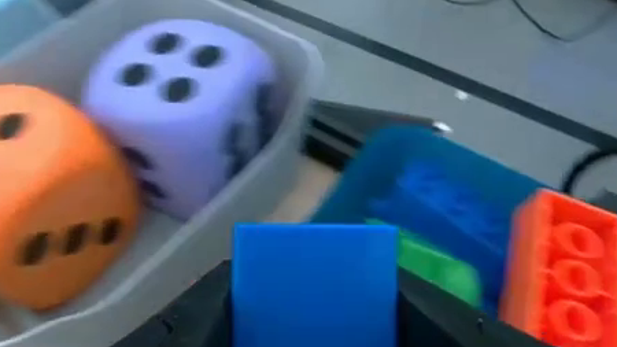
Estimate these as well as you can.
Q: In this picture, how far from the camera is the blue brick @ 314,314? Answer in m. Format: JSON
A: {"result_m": 0.083}
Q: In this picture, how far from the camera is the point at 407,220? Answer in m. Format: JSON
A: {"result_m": 0.203}
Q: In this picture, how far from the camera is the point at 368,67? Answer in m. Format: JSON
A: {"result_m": 1.639}
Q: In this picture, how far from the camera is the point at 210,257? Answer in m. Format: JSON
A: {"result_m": 0.225}
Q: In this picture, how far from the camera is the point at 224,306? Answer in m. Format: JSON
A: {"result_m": 0.077}
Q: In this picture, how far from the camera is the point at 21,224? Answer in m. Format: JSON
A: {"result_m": 0.167}
